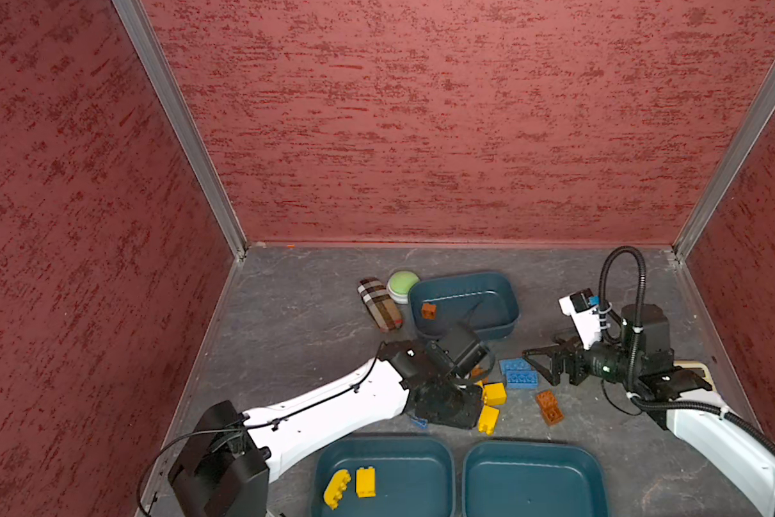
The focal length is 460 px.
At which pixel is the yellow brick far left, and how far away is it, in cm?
(334, 488), 81.2 cm
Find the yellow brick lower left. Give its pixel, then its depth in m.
(367, 477), 0.832 m
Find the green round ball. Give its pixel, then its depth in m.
(398, 286), 1.122 m
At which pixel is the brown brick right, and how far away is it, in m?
(550, 405), 0.942 m
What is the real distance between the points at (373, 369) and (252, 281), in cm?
75.0
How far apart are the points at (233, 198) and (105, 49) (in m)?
0.432
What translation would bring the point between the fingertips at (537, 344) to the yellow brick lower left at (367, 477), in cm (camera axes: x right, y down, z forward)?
-30.8, 23.8, -0.5
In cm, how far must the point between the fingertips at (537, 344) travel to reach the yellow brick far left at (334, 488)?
44.0
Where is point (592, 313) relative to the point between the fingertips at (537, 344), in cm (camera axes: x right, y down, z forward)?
6.8, -6.0, -9.2
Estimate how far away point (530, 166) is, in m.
1.086
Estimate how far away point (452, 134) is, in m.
1.021
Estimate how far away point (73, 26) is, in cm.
71.5
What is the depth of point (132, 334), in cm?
84.5
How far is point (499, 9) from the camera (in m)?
0.829
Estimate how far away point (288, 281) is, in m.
1.168
